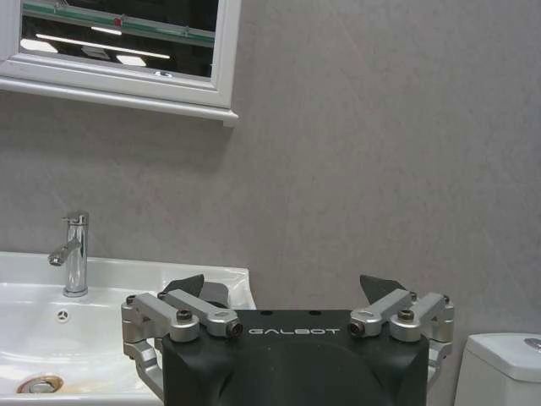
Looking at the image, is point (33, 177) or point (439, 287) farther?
point (439, 287)

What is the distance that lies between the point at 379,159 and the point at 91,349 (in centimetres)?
85.1

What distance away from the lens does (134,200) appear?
835 millimetres

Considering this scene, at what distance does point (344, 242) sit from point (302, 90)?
0.433 meters

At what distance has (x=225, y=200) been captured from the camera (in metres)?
0.870

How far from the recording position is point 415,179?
943mm

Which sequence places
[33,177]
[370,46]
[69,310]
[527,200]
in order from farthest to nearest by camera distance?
[527,200] > [370,46] > [33,177] > [69,310]

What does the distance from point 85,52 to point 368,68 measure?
0.701 m

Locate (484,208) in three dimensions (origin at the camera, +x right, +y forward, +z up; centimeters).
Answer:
(66.3, 98.6, -1.0)

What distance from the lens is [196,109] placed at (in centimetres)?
72.7

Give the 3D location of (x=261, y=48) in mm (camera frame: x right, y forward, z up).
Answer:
(-10, 845, 403)

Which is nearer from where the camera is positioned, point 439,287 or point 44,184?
point 44,184

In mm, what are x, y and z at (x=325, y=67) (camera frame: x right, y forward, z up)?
(161, 874, 368)

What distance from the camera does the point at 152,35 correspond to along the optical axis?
0.737 m

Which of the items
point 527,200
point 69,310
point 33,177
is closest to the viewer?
point 69,310

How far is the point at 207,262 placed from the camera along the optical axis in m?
0.879

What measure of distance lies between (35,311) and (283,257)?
589mm

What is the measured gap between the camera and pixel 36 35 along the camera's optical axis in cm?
69.8

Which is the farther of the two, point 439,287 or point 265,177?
point 439,287

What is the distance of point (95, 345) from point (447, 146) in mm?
1043

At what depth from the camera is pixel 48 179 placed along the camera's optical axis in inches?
31.49

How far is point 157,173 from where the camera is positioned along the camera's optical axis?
837 mm

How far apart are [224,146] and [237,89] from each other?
150 millimetres
